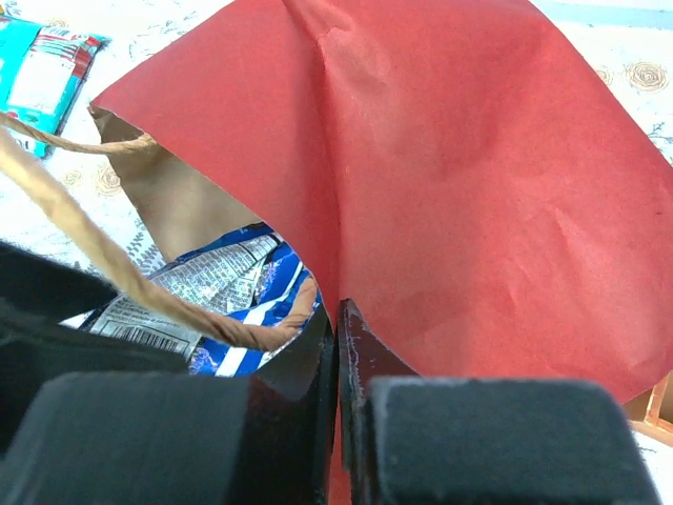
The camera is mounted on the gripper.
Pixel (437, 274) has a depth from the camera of 19 cm.
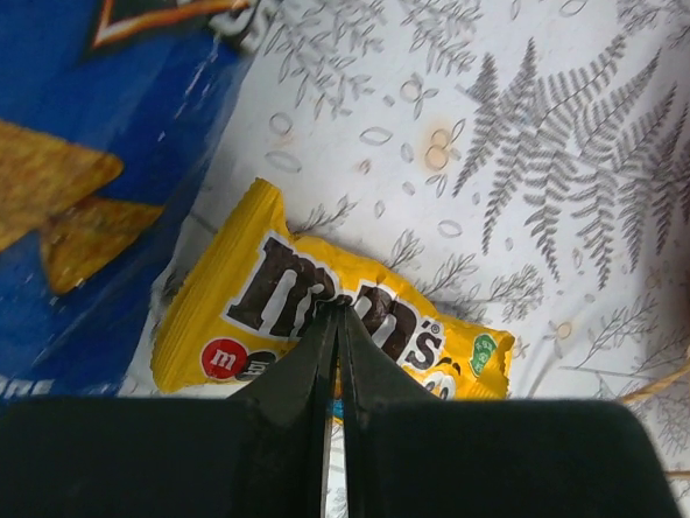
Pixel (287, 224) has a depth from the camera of 14 cm.
